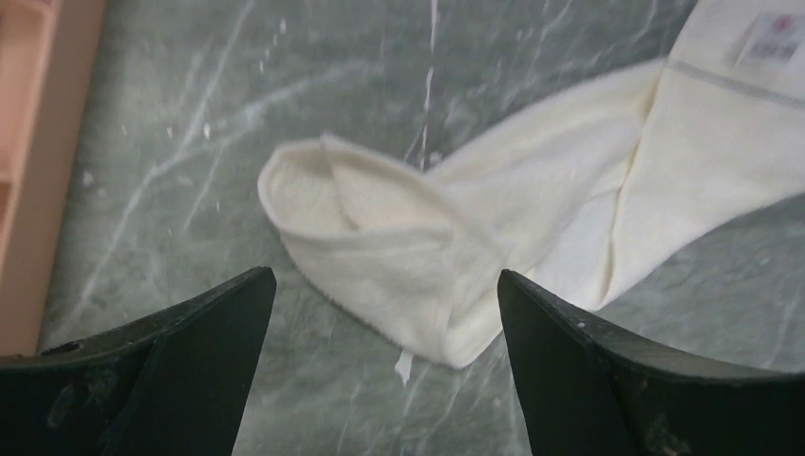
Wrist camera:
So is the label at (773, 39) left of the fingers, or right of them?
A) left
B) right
B
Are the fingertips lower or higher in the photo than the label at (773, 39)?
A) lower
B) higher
A
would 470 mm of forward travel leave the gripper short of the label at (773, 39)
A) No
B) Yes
A
